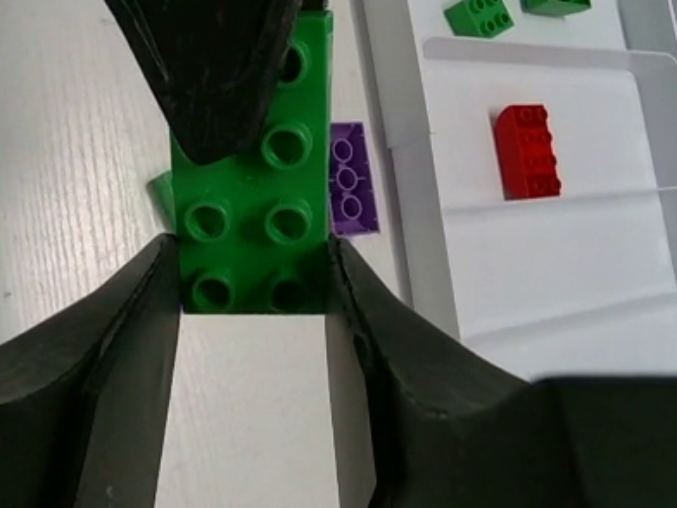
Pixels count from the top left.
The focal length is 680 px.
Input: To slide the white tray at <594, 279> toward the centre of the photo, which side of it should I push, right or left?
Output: right
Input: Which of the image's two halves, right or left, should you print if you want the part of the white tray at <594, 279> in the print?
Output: right
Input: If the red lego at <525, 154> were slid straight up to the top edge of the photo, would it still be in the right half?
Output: yes
